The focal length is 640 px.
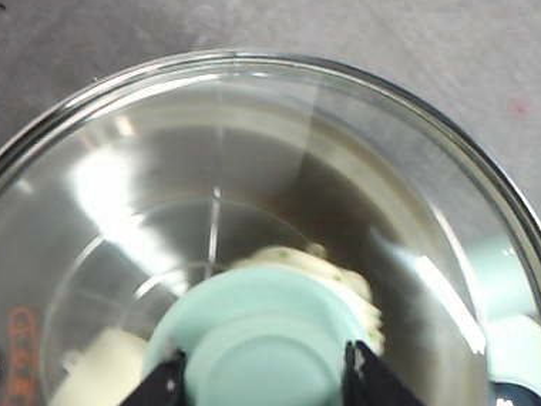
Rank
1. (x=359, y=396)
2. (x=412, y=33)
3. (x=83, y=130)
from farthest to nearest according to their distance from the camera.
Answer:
(x=412, y=33) → (x=83, y=130) → (x=359, y=396)

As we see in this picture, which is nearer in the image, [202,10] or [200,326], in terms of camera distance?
[200,326]

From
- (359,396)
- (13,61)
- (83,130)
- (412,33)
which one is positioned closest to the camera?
(359,396)

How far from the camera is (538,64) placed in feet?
1.158

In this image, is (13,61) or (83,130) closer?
(83,130)

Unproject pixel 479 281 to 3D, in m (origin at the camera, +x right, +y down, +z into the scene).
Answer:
(0.057, 0.021, 0.177)

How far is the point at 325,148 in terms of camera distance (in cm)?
18.1

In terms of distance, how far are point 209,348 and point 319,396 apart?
0.019m

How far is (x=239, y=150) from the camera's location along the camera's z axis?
0.184 meters

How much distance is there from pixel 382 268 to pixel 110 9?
0.220m

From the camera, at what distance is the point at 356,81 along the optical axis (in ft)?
0.563

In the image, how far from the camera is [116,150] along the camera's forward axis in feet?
0.564

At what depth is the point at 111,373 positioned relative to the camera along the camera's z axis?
185mm

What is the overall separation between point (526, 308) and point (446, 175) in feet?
0.182

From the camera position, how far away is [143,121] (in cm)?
17.0

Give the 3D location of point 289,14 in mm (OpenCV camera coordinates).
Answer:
(10, -99, 341)

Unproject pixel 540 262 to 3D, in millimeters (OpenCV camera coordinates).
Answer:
(68, 15, 165)

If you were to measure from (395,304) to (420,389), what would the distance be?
0.024 m

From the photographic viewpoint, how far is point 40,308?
17.4cm

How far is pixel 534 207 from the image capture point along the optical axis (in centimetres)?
34.1

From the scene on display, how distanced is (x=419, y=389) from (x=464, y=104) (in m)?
0.207

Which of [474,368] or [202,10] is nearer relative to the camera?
[474,368]
